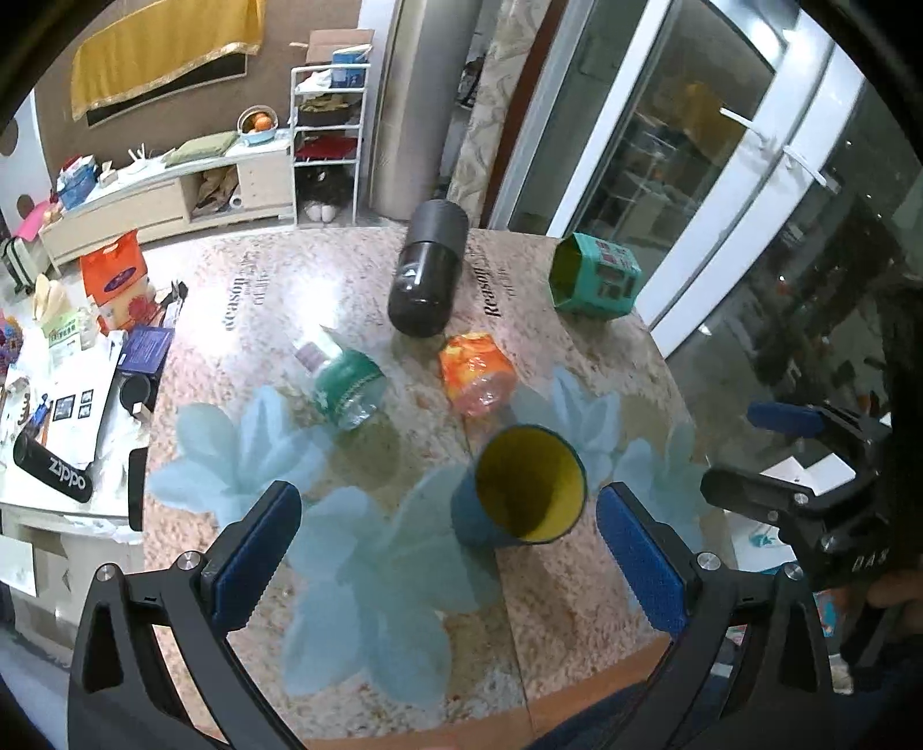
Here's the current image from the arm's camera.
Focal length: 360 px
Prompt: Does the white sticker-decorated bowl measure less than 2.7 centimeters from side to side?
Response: I can't spot any white sticker-decorated bowl.

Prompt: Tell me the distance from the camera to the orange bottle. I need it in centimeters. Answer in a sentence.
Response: It's roughly 30 centimeters from the lens.

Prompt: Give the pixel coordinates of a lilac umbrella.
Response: No lilac umbrella in view, so I can't say.

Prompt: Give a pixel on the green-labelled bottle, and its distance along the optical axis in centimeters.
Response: (346, 384), 26 centimeters

